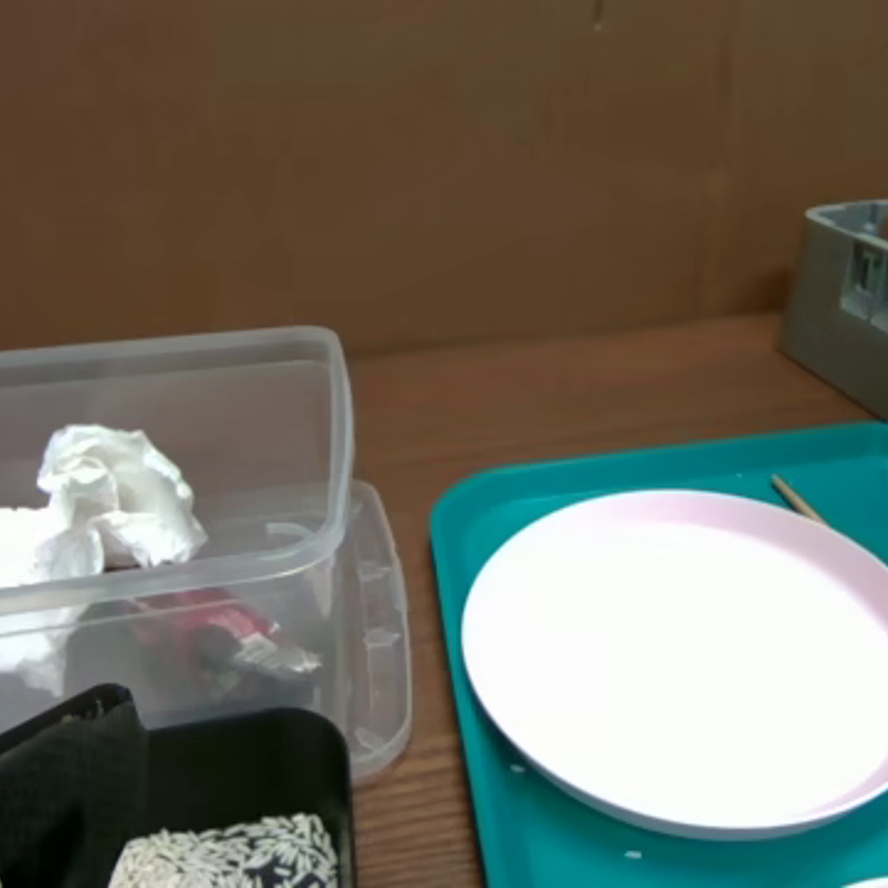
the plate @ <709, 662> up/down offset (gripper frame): 5.9 inches down
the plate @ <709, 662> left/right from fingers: 2.8 inches right
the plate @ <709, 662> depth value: 12.8 inches
